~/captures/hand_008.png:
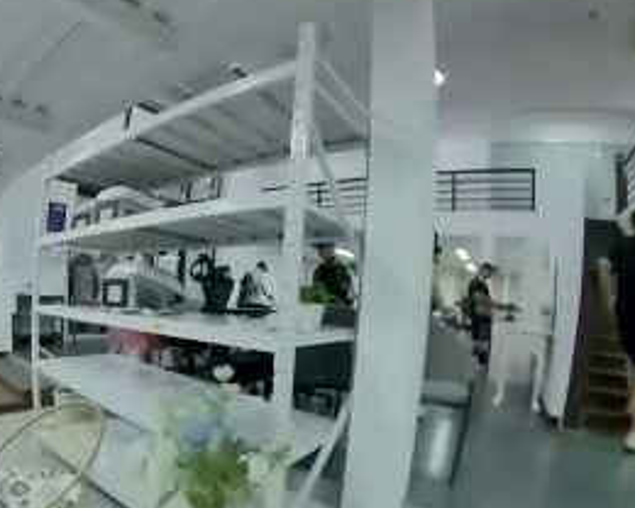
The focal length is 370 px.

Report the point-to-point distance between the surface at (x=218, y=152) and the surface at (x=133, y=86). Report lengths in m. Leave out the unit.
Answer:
1.43
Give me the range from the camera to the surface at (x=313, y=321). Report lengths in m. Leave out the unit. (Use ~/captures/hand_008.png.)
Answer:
1.34
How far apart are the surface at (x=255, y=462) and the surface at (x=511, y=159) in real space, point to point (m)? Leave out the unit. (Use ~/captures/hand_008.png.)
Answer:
8.20
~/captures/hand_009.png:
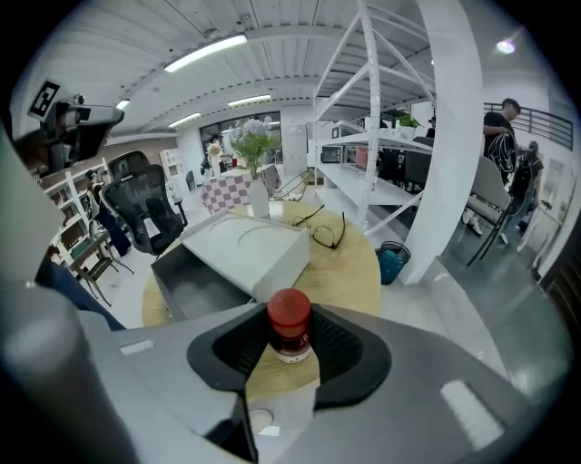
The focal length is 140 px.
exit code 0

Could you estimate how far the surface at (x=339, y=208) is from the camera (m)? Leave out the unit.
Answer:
1.82
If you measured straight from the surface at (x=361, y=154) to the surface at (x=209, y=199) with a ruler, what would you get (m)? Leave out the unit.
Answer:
3.79
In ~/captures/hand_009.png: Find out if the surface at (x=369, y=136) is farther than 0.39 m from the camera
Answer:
yes
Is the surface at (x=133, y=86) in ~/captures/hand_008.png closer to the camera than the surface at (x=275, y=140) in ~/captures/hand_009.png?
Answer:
no
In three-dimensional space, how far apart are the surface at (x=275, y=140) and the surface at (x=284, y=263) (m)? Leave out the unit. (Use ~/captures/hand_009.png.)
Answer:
0.40
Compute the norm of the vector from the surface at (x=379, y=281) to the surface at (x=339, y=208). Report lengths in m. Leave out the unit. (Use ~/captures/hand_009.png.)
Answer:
1.73
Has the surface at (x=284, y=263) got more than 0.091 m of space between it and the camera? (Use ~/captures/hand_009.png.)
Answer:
yes
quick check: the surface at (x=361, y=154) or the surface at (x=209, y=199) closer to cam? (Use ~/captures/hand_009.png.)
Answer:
surface at (x=209, y=199)
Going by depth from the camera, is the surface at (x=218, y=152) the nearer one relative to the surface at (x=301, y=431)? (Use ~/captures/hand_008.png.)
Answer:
no
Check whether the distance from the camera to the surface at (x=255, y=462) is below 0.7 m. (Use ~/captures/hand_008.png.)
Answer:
yes
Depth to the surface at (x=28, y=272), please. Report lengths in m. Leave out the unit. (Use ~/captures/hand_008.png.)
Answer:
4.16
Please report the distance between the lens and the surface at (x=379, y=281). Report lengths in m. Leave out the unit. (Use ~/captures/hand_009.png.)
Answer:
0.22
